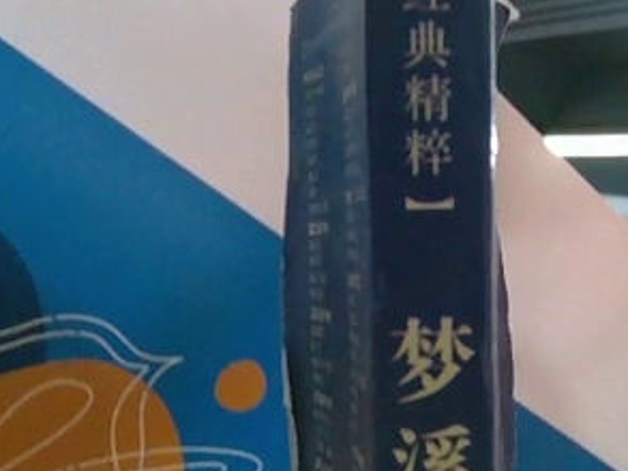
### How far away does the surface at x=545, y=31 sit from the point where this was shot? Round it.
126 inches

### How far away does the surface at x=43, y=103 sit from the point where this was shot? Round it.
19 inches

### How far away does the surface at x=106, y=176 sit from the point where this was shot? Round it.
20 inches

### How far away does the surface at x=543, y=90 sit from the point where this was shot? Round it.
130 inches

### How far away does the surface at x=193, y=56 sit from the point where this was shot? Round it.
21 inches

